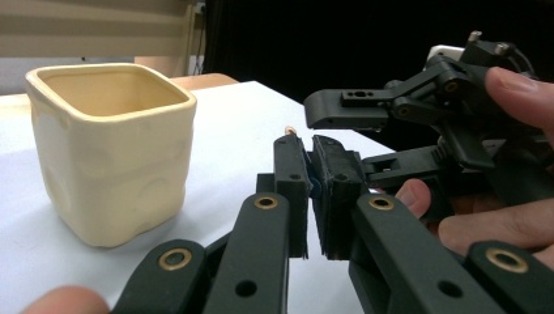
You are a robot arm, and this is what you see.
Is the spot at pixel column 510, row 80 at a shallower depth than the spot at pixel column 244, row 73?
Yes
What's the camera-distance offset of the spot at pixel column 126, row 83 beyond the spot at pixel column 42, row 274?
1.7 in
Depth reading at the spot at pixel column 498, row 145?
5.9 in
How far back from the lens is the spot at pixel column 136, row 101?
9.5 in
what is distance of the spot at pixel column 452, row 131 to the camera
5.5 in
